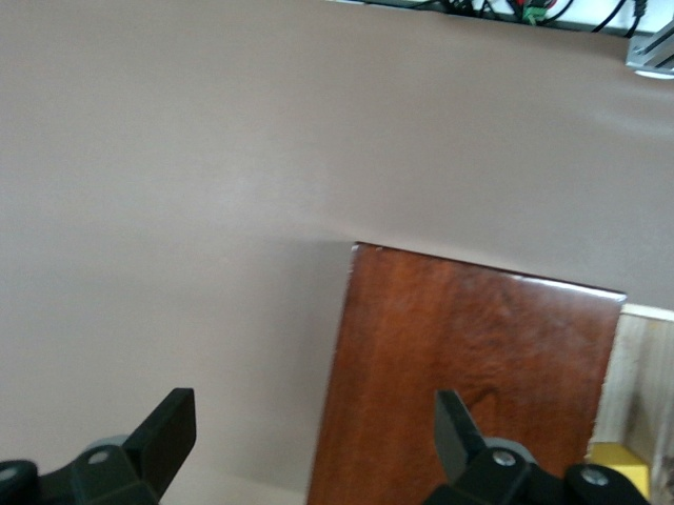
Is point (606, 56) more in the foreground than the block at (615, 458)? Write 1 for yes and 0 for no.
0
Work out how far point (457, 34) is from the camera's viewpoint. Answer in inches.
23.3 inches
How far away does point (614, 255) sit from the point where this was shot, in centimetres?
57.4 centimetres
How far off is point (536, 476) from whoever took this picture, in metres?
0.105 metres
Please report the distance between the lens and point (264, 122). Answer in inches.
24.8 inches
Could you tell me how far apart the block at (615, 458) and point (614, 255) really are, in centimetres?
27.1 centimetres
